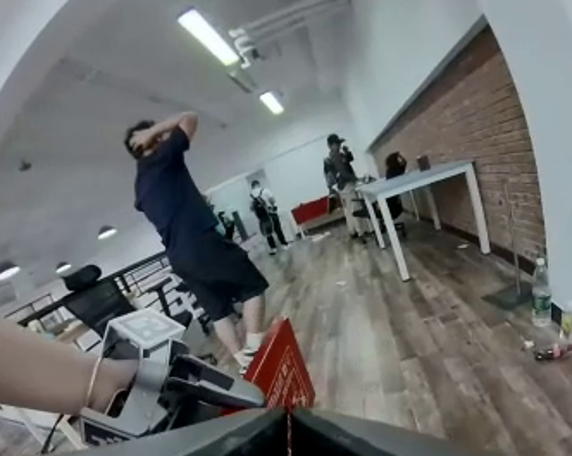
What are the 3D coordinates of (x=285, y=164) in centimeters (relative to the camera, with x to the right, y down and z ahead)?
(-2.2, -145.7, 598.7)

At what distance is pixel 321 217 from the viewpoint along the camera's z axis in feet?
19.813

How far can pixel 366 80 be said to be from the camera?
3.465 m

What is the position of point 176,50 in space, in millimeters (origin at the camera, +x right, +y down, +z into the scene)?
(-1403, -2376, 3090)

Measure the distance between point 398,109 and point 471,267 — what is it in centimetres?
186.3

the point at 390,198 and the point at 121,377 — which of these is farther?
the point at 390,198

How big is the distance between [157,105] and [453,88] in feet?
14.352

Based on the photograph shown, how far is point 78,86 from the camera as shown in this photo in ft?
8.901

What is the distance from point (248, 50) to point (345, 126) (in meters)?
3.328

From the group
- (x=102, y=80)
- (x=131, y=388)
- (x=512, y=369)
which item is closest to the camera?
(x=131, y=388)

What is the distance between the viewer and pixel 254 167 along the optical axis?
6075mm

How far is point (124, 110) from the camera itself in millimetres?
3859

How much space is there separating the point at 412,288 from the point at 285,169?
467.1cm

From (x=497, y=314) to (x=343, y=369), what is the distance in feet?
2.927

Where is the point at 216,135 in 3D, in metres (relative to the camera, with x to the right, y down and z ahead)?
(-1.610, -2.203, 6.014)

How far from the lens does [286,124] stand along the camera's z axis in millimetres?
5891

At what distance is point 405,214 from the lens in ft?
14.568

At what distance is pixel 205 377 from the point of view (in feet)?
0.774

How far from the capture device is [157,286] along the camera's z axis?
1.874m

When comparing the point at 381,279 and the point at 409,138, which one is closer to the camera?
the point at 381,279

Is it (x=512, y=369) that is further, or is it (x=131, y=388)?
(x=512, y=369)

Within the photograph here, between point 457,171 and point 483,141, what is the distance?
0.958 feet

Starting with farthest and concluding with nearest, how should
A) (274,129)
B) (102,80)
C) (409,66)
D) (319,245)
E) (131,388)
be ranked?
(274,129) > (319,245) > (102,80) > (409,66) > (131,388)
